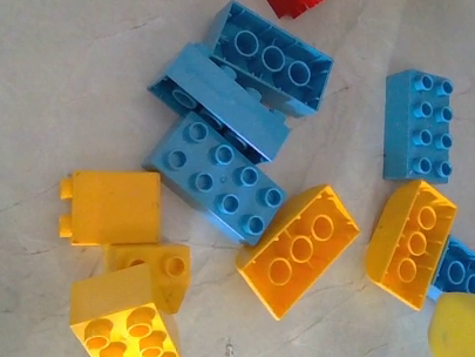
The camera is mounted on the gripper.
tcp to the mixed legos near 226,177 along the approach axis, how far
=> 11.9 cm
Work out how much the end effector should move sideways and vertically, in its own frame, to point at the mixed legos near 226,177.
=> 1.4 cm to the right, then 3.7 cm down
